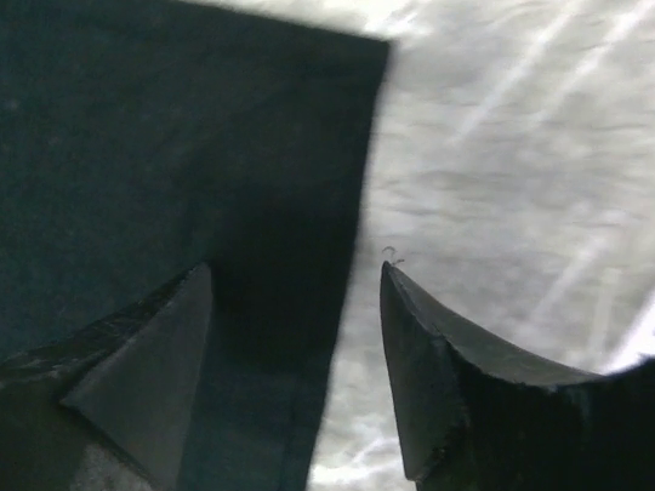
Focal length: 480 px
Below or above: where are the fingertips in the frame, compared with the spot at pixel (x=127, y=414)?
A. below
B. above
B.
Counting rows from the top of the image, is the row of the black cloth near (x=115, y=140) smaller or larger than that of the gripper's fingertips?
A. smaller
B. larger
A.
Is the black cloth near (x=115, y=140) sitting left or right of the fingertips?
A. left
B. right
A.
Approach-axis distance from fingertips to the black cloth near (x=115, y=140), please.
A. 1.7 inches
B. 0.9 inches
B.
